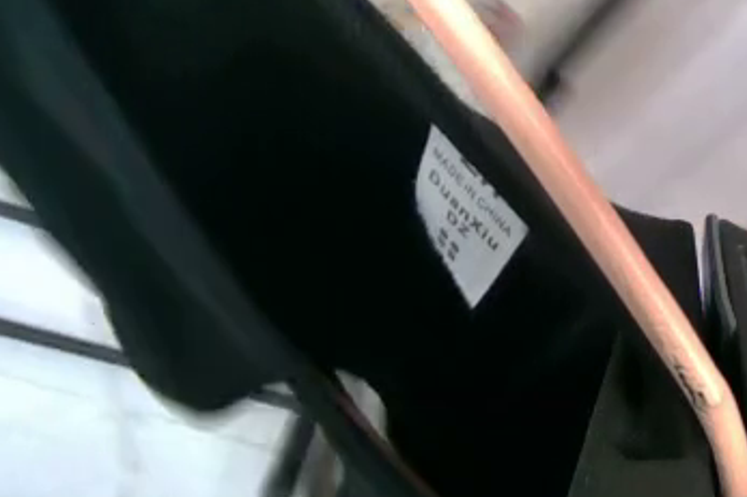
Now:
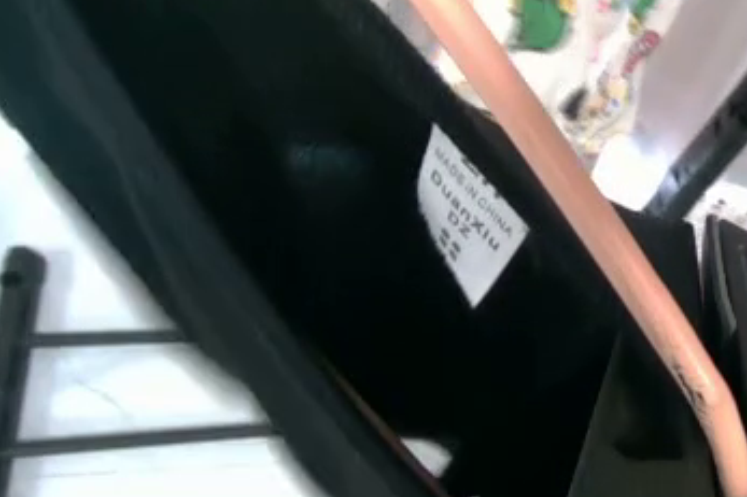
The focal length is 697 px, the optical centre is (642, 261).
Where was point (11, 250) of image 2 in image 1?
out of view
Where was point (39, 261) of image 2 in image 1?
out of view
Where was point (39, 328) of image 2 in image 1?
out of view
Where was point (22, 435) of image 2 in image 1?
out of view
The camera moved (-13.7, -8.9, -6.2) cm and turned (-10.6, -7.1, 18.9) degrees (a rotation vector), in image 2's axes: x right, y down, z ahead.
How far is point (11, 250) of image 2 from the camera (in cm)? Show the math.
In image 1: out of view, so can't triangulate
Estimated depth ~ 92.4 cm
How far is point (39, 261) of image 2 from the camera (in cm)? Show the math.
In image 1: out of view, so can't triangulate
Estimated depth ~ 93.5 cm
